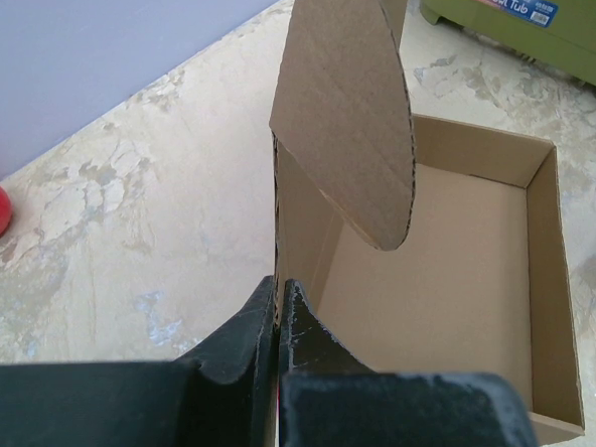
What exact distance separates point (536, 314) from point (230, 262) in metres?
0.282

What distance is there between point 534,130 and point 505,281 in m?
0.205

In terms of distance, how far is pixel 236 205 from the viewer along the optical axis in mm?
427

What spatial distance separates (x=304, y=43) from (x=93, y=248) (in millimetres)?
391

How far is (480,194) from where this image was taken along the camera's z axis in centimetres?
40.4

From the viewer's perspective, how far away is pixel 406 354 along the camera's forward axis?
1.075 ft

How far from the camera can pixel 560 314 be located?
288 mm

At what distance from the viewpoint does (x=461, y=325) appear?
1.112ft

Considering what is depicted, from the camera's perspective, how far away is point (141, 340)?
0.367m

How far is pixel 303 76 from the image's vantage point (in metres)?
0.098

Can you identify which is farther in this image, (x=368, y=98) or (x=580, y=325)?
(x=580, y=325)

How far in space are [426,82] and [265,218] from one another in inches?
10.85

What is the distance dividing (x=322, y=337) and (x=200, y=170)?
1.281ft

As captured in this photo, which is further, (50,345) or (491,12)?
(491,12)

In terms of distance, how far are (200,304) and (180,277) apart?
0.120 ft

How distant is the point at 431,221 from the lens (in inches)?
15.35

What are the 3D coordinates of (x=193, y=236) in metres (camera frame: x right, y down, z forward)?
(-0.109, 0.013, 0.413)

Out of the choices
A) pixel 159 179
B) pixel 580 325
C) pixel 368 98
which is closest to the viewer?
pixel 368 98

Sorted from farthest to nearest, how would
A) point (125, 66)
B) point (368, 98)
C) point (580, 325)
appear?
point (125, 66)
point (580, 325)
point (368, 98)

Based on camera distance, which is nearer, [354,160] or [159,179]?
[354,160]

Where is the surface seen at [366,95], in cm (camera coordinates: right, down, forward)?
(1.5, -2.8, 8.4)

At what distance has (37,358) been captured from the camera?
36.4 cm

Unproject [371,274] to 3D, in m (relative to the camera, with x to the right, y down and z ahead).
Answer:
(0.068, 0.047, 0.362)
